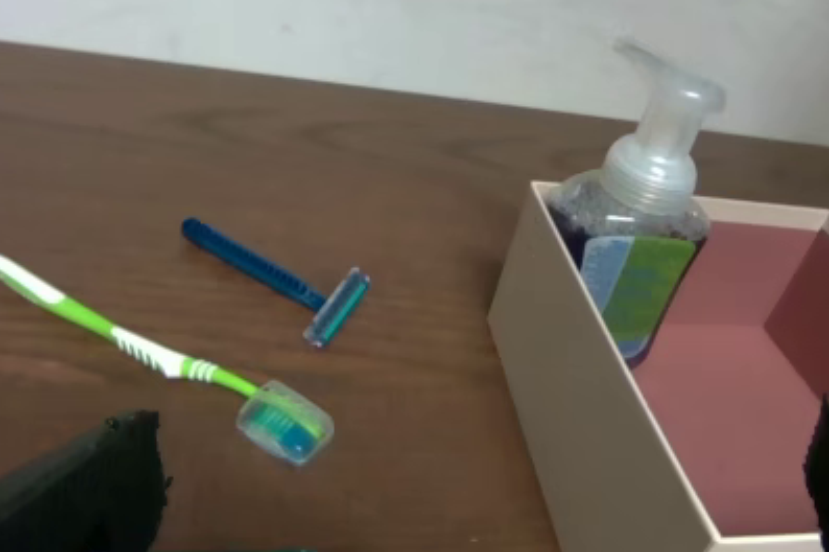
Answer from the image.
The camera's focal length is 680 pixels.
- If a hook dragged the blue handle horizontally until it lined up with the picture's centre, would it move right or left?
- right
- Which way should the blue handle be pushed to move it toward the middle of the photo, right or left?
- right
